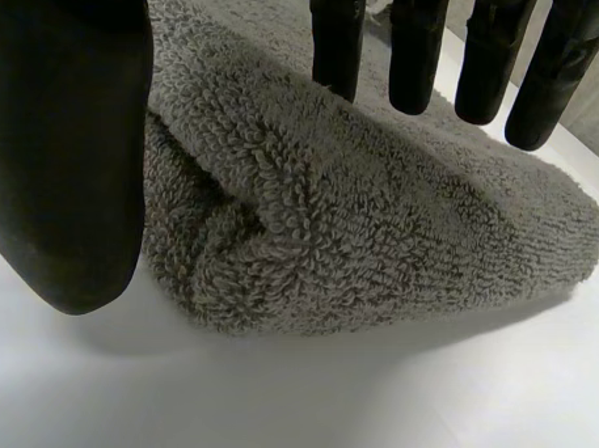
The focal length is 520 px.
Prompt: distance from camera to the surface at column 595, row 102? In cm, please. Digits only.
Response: 60.1

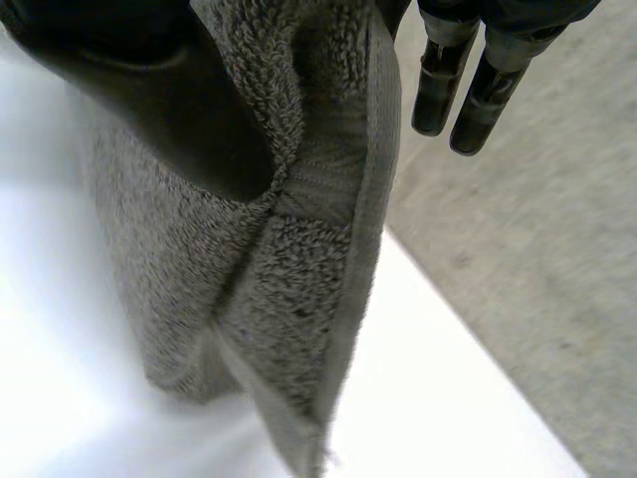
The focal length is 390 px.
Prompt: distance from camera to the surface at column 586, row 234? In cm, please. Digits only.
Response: 58.4

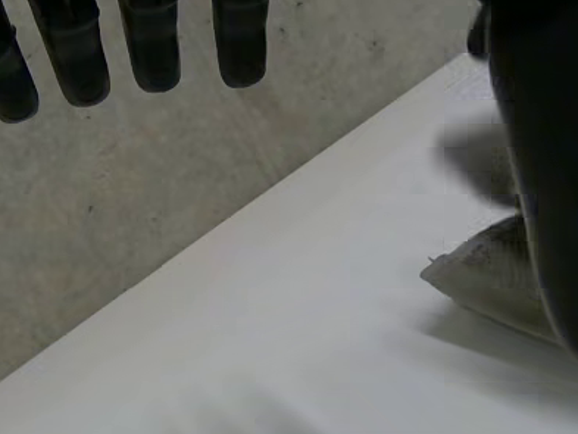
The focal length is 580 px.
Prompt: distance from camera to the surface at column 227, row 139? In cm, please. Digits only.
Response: 69.5

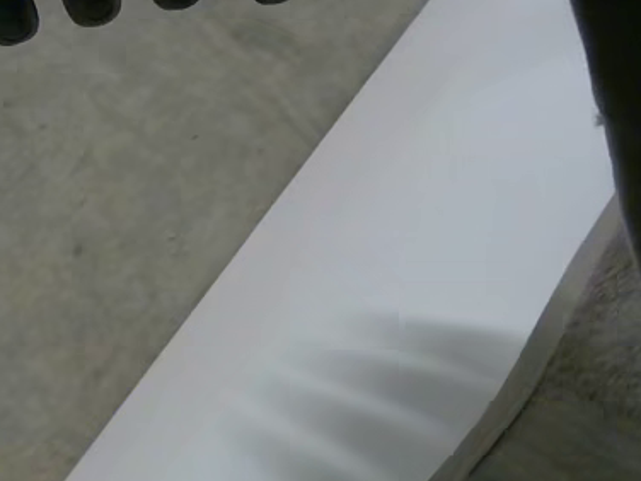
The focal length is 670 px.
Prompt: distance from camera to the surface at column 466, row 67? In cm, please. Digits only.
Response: 47.2

